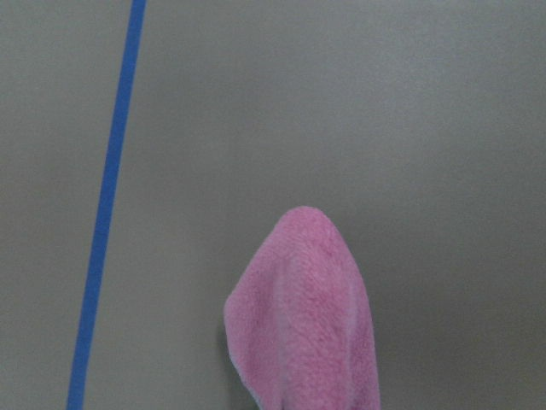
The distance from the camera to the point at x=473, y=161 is 0.241 m.
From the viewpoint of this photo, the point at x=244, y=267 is 0.242 m away.
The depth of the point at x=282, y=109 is 0.254 m.
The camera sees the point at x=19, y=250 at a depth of 0.255 m.
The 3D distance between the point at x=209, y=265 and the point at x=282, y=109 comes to 0.109 m.
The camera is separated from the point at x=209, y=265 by 0.244 m.
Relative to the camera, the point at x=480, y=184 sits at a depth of 0.239 m.
